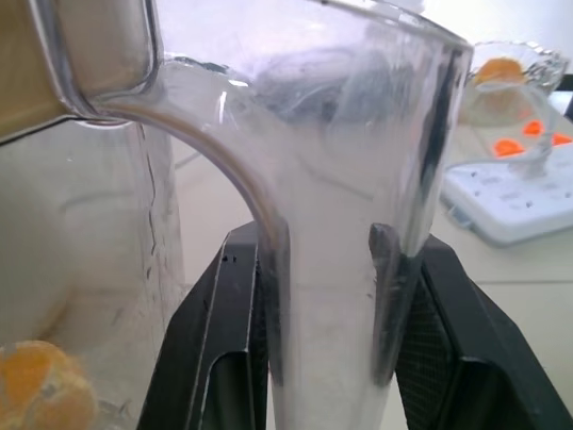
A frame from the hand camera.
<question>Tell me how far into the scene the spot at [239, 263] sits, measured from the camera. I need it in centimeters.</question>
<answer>Roughly 7.0 centimetres from the viewpoint.</answer>
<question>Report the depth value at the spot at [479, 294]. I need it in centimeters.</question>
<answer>It's about 6.8 centimetres away.</answer>
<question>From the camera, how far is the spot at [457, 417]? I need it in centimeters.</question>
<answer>Looks like 6.2 centimetres.</answer>
